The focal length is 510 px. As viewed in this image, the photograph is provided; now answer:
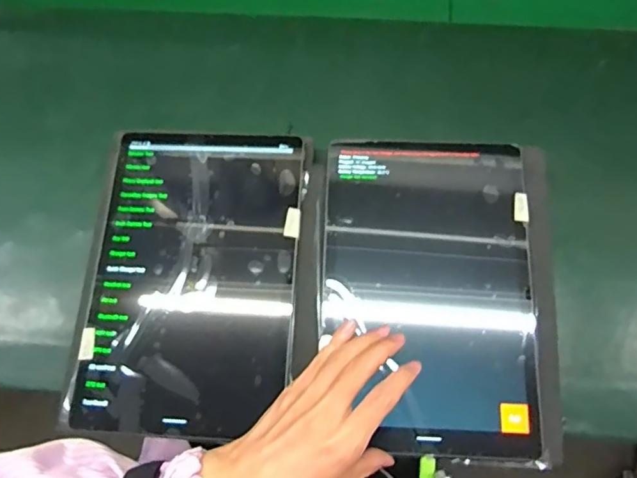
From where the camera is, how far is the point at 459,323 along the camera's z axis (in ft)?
1.319

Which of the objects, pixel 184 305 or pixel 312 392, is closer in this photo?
pixel 312 392

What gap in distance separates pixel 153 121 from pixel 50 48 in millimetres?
138

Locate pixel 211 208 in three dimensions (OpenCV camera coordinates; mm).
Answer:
(-92, -26, 437)

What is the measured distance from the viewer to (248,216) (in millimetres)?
432

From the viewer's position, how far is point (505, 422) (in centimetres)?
37.9

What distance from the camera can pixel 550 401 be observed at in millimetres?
387

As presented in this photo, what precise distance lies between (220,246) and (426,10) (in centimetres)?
32.7

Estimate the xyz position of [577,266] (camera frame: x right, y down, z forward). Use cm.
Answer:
(22.4, 2.4, 43.9)

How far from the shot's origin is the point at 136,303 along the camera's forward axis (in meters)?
0.418

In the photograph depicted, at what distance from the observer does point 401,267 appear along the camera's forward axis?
16.51 inches

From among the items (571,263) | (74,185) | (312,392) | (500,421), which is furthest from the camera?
(74,185)

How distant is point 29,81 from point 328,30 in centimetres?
30.7

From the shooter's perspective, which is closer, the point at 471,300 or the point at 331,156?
the point at 471,300

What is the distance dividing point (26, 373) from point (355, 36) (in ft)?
1.445

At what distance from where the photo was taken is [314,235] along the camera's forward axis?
0.427 meters

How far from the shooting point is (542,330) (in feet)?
1.301

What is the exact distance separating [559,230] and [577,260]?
0.030 m

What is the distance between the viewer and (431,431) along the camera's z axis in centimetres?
38.0

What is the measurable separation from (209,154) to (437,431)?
0.965 ft

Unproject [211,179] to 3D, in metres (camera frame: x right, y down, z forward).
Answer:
(-0.093, -0.051, 0.444)

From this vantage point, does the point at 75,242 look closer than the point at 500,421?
No

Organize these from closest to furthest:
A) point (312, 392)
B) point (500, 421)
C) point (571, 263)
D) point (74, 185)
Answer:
point (312, 392) → point (500, 421) → point (571, 263) → point (74, 185)
